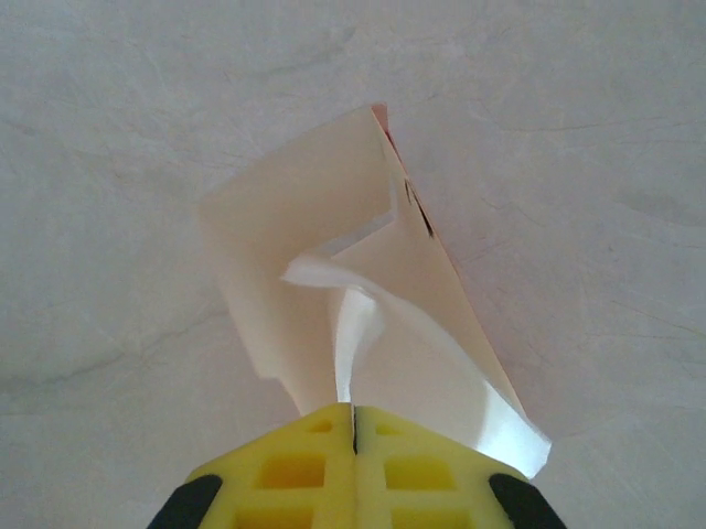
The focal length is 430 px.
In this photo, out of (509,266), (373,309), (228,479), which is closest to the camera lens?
(228,479)

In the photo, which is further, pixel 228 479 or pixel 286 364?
pixel 286 364

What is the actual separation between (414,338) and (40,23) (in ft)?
0.923

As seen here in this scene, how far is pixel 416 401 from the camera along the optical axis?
176mm

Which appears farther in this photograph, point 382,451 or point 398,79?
point 398,79

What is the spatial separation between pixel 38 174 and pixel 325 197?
0.539 feet

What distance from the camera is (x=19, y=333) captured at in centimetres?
22.5

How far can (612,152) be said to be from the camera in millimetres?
201

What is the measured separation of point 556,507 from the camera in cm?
18.1

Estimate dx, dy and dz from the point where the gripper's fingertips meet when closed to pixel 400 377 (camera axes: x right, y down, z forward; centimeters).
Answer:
(2.0, 1.1, 8.6)

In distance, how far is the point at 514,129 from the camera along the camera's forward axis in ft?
0.684

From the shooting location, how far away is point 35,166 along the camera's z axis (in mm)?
239

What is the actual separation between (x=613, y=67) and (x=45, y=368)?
0.320 meters

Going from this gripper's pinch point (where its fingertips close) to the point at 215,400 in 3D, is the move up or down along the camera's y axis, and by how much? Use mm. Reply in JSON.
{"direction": "down", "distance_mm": 29}

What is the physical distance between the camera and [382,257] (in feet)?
0.668

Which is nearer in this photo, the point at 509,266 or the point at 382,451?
the point at 382,451

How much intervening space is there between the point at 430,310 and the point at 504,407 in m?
0.049

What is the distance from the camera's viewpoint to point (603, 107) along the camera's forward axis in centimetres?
20.5

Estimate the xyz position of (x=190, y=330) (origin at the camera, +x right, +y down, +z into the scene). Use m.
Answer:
(-0.078, 0.032, 0.214)

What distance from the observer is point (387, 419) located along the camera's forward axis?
0.082 m

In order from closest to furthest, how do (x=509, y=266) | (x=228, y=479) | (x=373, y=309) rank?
(x=228, y=479), (x=373, y=309), (x=509, y=266)

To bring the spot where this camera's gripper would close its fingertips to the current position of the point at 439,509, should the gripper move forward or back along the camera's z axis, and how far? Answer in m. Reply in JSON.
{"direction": "back", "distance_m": 0.036}

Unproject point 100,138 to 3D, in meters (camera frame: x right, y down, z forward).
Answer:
(-0.136, -0.070, 0.237)

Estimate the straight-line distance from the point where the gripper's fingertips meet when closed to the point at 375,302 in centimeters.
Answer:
8.9

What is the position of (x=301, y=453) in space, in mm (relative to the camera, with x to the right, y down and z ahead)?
(-7, 31, 70)

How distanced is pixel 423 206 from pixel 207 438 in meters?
0.150

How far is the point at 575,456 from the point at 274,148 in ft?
0.656
